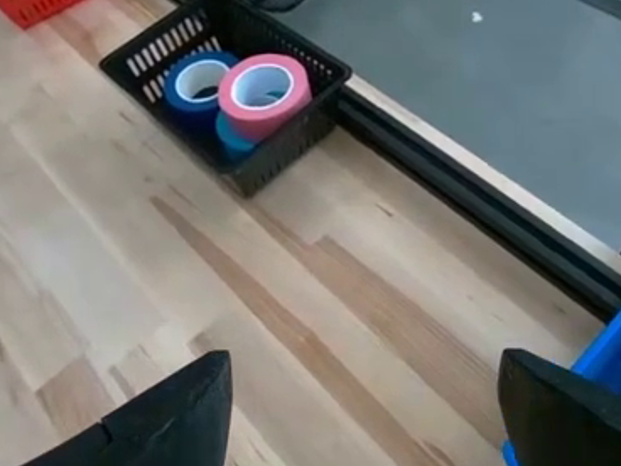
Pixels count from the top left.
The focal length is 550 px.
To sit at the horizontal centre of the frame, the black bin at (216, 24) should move right.
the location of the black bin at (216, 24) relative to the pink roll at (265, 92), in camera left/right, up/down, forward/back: 2 in to the left, 3 in up and 2 in forward
